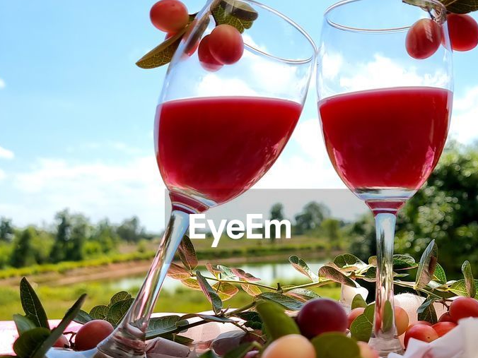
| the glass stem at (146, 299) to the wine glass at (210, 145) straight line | 3.3 inches |
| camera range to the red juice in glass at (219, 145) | 14.5 inches |
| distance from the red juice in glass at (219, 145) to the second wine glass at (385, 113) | 3.5 inches |
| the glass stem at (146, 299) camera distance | 13.5 inches |
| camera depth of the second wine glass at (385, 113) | 15.1 inches |
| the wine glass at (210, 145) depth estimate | 14.5 inches |
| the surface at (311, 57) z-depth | 16.0 inches |
